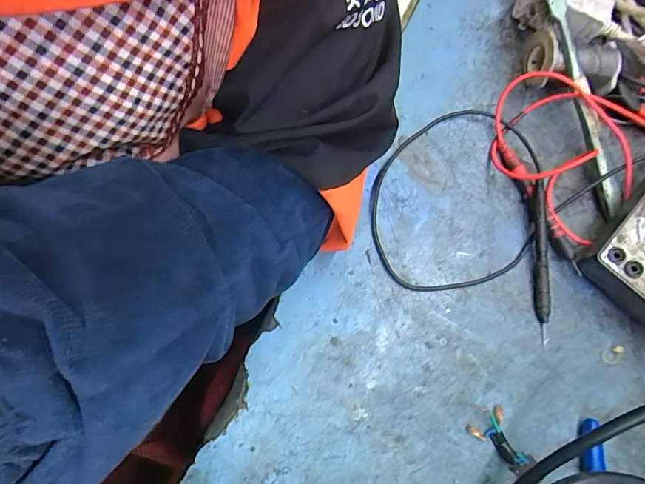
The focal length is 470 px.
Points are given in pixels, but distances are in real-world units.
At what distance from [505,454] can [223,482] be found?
0.18 meters

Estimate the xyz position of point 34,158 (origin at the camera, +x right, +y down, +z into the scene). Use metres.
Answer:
(-0.111, -0.032, 0.180)

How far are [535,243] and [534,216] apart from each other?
0.78 inches

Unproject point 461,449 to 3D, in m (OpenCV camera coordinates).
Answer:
(0.089, 0.132, 0.298)

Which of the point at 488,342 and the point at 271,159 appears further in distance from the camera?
the point at 488,342

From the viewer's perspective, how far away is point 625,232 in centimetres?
30.7

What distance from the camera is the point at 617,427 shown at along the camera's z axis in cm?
24.2

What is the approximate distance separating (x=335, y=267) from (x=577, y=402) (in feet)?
0.61

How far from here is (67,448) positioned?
0.473ft

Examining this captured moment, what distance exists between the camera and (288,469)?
28.2cm

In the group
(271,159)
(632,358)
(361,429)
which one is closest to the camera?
(271,159)

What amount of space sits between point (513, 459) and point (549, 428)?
0.03 metres

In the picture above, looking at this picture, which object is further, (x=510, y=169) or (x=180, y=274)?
(x=510, y=169)

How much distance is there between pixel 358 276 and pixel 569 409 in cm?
16.6

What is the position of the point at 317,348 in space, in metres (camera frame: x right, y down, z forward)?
(-0.003, 0.070, 0.307)

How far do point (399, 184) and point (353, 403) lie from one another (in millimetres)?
156

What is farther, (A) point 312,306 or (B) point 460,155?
(B) point 460,155

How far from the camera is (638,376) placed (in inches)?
12.79

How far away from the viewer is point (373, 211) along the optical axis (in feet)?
1.09

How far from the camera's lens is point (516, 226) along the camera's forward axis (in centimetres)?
34.5

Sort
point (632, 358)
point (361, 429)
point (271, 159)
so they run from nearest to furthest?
point (271, 159) → point (361, 429) → point (632, 358)

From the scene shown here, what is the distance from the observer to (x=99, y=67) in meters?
0.16

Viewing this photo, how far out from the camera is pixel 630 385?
0.32 m
